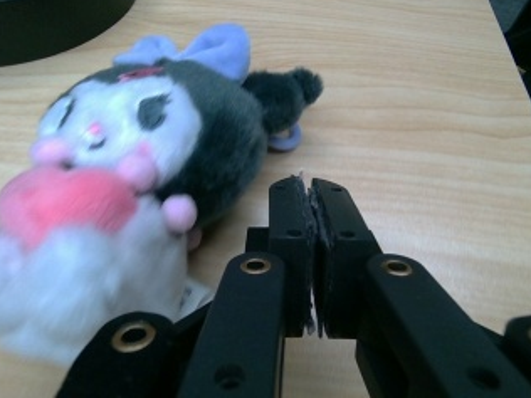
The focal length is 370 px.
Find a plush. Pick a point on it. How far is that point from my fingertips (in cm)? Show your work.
Where the fingertips would meet: at (303, 217), depth: about 11.2 cm
Plush: at (158, 133), depth: about 10.0 cm
Forward = object depth - fingertip depth = 10.0 - 11.2 = -1.2 cm
Right of the fingertips: about -4.1 cm
Down from the fingertips: about -2.4 cm
Distance = sqrt(forward^2 + right^2 + down^2) = sqrt((-1.2)^2 + (-4.1)^2 + (-2.4)^2) = 4.9 cm
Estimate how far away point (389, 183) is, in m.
0.155
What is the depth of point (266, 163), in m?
0.156
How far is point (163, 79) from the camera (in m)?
0.108
